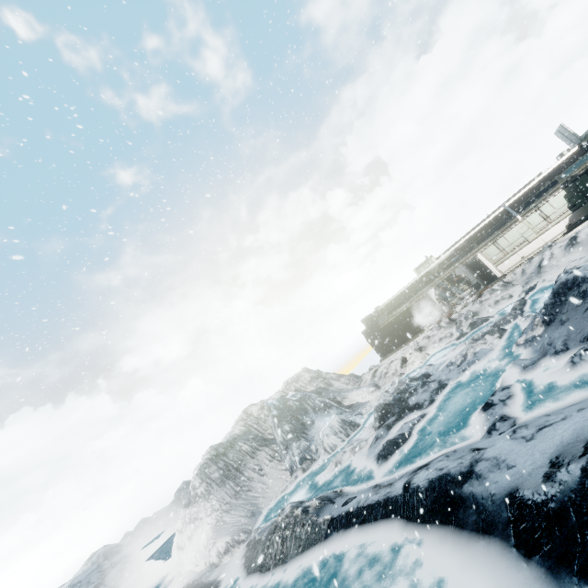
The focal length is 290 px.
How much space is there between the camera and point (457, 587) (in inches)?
236

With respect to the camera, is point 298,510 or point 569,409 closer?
point 569,409

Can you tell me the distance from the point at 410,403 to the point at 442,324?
1170 cm

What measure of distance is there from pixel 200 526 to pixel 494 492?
62.3 ft

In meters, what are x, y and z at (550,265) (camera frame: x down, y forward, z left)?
(-1.89, 19.88, -17.36)

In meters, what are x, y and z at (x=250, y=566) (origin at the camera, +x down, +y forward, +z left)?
(11.74, 12.67, 1.88)

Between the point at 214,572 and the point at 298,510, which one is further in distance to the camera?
the point at 214,572

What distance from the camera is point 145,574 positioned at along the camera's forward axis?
25.0 m

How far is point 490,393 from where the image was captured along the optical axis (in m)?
12.1

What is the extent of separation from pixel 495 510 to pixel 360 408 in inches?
722

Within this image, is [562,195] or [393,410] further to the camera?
[562,195]

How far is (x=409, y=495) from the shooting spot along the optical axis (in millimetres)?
8859

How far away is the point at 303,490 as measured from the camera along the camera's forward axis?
57.9ft

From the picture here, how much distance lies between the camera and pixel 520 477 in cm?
655

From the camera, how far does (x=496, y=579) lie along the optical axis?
5.51 metres

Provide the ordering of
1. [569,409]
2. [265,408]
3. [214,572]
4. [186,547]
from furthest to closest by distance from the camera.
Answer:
1. [265,408]
2. [186,547]
3. [214,572]
4. [569,409]

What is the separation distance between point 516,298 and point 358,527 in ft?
61.8

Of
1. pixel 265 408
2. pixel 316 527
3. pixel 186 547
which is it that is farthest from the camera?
pixel 265 408

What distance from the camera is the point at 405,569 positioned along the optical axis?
7316mm

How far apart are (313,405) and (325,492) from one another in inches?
453

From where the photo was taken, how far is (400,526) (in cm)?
850

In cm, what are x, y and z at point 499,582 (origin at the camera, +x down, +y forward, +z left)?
(533, 543, -379)

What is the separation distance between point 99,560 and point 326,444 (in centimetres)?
7540
